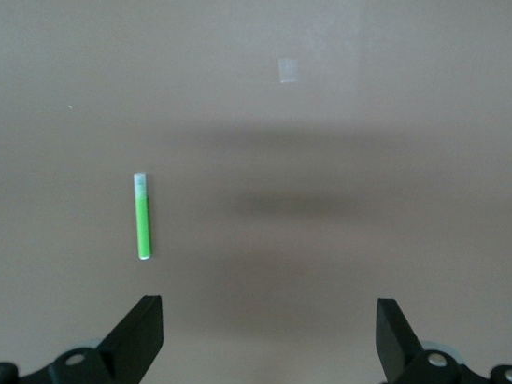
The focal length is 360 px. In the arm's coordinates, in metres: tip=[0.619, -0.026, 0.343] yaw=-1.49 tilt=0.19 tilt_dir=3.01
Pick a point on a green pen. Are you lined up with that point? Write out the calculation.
Green pen: pixel (144, 241)
Where the gripper would land: (295, 146)
Gap right in the image ≈ -0.228 m
Gap up in the image ≈ -0.142 m
Image right, in the arm's axes = (cos(yaw), sin(yaw)) = (cos(-1.49), sin(-1.49)) = (0.081, -0.997)
Image up, in the arm's axes = (-sin(yaw), cos(yaw)) = (0.997, 0.081)
Move = gap right * image right + gap up * image up = -0.228 * (0.081, -0.997) + (-0.142) * (0.997, 0.081) = (-0.160, 0.216) m
Target = tip + move = (0.619, -0.026) + (-0.160, 0.216) = (0.459, 0.190) m
Length of the move = sqrt((-0.160)^2 + 0.216^2) = 0.269 m
Lined up (within 0.02 m)? 0.269 >= 0.02, so no
